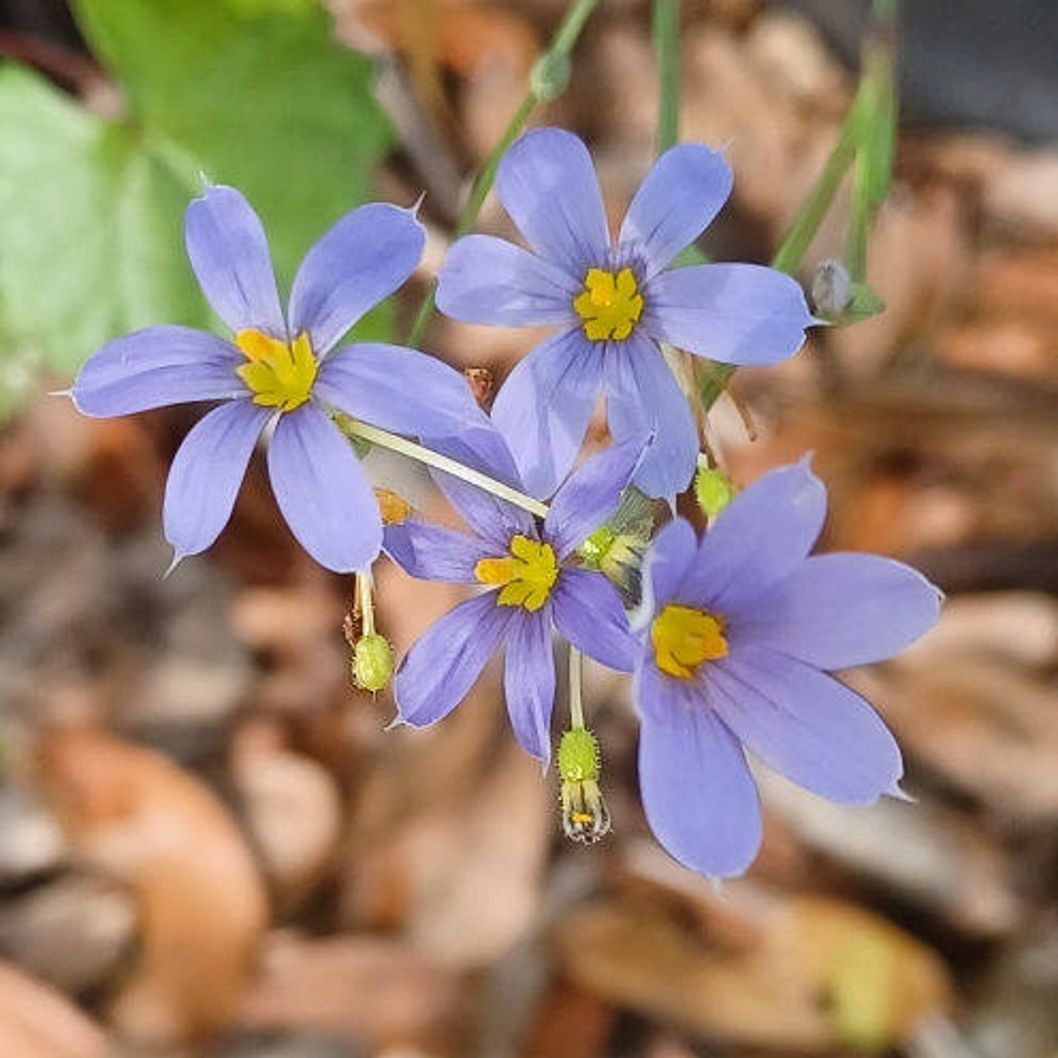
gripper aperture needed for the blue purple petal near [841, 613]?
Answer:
0.2in
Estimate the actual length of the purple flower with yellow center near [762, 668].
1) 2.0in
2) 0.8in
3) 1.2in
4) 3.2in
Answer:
2) 0.8in
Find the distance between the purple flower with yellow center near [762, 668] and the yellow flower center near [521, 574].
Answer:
0.5in
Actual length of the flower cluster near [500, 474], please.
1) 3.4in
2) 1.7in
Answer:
2) 1.7in
